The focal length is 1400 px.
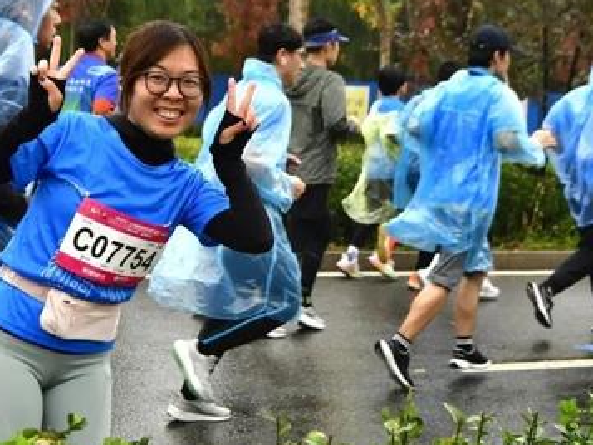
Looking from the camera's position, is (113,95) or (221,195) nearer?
(221,195)

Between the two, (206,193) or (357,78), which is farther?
(357,78)

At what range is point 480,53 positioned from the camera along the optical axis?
7478 millimetres

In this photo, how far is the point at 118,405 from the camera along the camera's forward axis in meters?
6.59

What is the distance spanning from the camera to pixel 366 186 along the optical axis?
10818 mm

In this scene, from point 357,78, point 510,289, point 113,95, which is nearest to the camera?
point 113,95

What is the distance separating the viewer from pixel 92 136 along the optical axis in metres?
3.47

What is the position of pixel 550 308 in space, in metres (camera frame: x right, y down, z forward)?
(1.65, 0.56, 9.23)

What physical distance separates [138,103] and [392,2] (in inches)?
1027

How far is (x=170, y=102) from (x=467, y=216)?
13.7ft

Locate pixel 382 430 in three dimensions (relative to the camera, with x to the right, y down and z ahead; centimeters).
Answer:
(39, 96, 647)

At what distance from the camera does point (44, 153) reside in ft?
11.3

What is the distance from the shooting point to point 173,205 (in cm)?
356

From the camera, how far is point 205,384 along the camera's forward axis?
21.0ft

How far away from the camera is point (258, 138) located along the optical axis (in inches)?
271

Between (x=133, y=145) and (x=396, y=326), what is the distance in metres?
5.93

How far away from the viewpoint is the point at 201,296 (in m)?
6.15

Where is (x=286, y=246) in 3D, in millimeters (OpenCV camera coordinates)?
(-46, 109, 6343)

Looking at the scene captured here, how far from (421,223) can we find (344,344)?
4.23 feet

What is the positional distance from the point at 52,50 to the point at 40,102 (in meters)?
0.37

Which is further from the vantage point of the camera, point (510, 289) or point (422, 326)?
point (510, 289)

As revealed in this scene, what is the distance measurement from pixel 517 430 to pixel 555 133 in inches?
133

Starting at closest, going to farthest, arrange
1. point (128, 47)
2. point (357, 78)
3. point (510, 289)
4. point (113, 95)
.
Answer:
1. point (128, 47)
2. point (113, 95)
3. point (510, 289)
4. point (357, 78)
